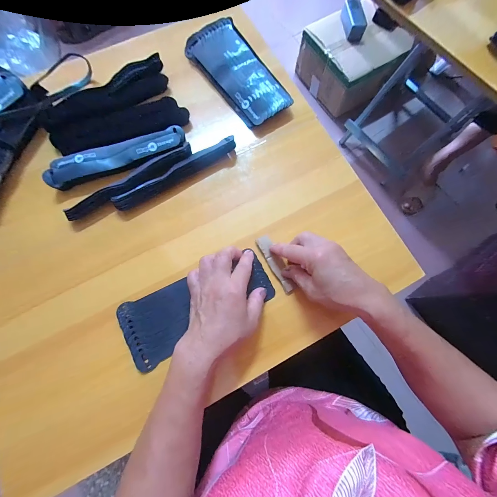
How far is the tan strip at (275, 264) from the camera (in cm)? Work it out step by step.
Opposite edges: (260, 237), (293, 291)
Physical span: about 8.9 cm
Span in pixels = sqrt((293 - 260)^2 + (291 - 237)^2) = 63 px
Focal length: about 240 px
Depth = focal length * physical span / span in pixels = 240 * 8.9 / 63 = 33.9 cm
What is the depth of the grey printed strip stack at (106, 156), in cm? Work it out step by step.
Opposite edges: (42, 180), (184, 133)
Physical span: about 22.3 cm
Span in pixels = sqrt((184 - 42)^2 + (180 - 133)^2) = 150 px
Depth = focal length * physical span / span in pixels = 240 * 22.3 / 150 = 35.7 cm
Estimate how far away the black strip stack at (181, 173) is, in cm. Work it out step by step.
Opposite edges: (116, 207), (235, 141)
Physical span: about 20.7 cm
Span in pixels = sqrt((235 - 116)^2 + (207 - 141)^2) = 136 px
Depth = focal length * physical span / span in pixels = 240 * 20.7 / 136 = 36.5 cm
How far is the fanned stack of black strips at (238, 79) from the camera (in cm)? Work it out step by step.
Opposite edges: (203, 27), (271, 118)
Physical span: about 19.2 cm
Span in pixels = sqrt((271 - 203)^2 + (118 - 27)^2) = 114 px
Depth = focal length * physical span / span in pixels = 240 * 19.2 / 114 = 40.4 cm
